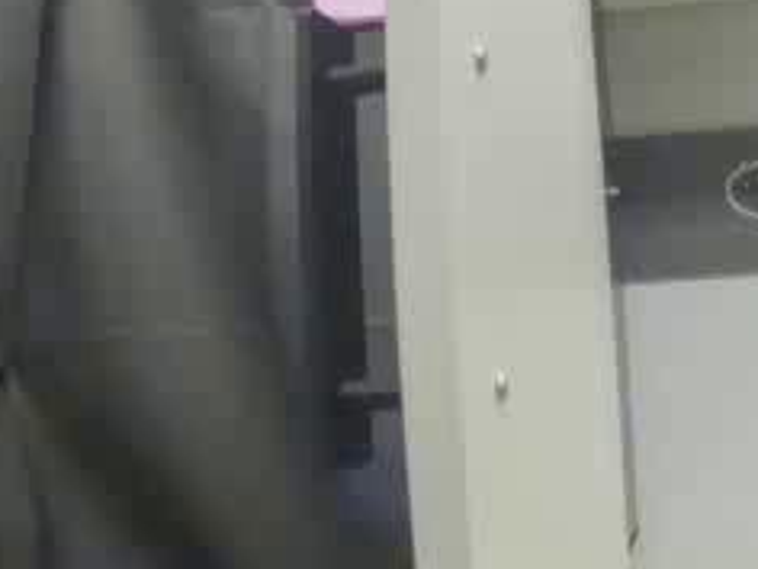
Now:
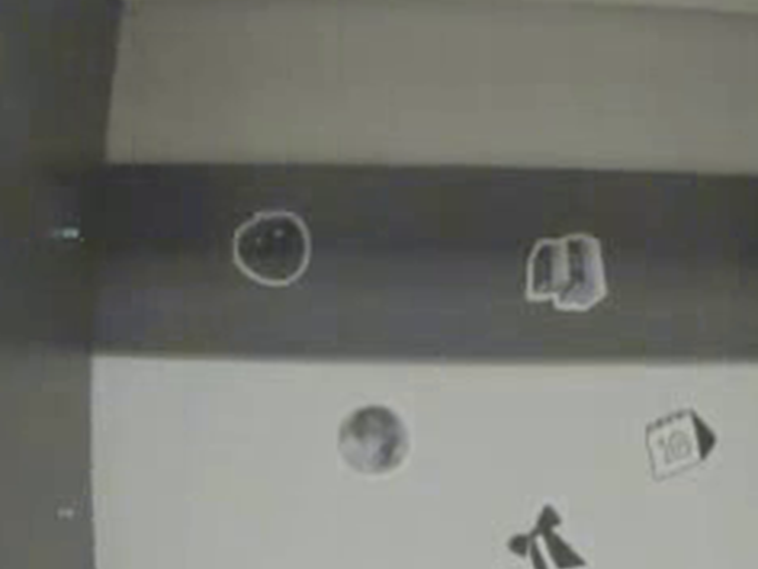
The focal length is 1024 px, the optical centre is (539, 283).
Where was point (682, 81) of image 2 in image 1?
out of view
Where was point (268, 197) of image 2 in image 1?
[748, 152]
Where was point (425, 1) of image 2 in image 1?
out of view
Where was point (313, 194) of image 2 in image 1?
out of view
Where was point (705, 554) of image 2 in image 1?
out of view
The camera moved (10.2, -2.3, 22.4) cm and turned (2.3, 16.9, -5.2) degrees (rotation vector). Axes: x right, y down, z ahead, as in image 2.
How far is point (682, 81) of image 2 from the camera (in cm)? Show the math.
Same point in image 1: out of view, so can't triangulate
Depth: about 63.8 cm
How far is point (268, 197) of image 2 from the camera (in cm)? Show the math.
Same point in image 1: (748, 152)
Lens distortion: too large to triangulate
Depth: about 60.1 cm
